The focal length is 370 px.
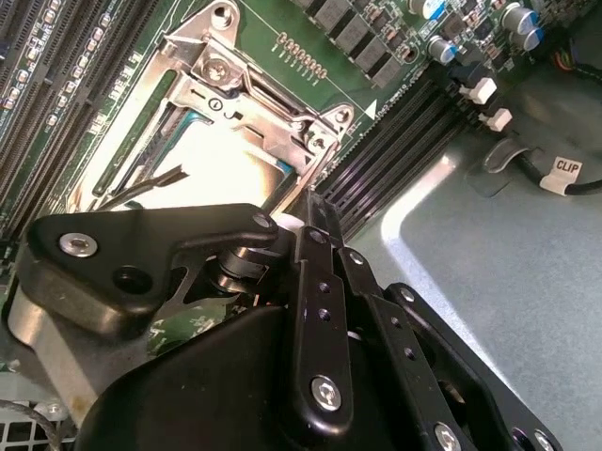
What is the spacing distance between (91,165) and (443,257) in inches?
5.75

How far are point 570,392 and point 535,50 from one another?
132mm

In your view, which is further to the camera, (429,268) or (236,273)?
(429,268)

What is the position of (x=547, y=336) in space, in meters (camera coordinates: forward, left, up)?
(0.133, -0.090, -0.041)

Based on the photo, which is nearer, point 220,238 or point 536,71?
point 220,238

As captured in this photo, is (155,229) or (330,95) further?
(330,95)

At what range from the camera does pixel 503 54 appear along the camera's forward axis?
0.15 meters

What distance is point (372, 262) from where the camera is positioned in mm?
190

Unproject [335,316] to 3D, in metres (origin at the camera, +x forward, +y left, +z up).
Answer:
(0.084, -0.008, -0.021)

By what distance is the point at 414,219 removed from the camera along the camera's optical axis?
0.18 meters

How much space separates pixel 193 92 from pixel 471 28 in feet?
0.34

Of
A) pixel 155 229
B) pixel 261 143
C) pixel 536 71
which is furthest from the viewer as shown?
pixel 536 71

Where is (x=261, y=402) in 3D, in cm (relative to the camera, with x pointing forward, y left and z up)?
(6.3, 0.7, -3.0)

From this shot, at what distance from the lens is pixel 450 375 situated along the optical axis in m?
0.10

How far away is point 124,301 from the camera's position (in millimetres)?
63

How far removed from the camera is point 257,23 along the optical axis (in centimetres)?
10.9

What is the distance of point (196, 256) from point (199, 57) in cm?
5.9

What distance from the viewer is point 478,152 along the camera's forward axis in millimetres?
171

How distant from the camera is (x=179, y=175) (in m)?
0.13

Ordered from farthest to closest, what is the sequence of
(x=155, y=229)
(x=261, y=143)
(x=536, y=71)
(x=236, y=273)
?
1. (x=536, y=71)
2. (x=261, y=143)
3. (x=236, y=273)
4. (x=155, y=229)

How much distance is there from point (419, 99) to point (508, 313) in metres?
0.09

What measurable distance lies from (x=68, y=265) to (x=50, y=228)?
1.0cm

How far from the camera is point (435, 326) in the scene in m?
0.10
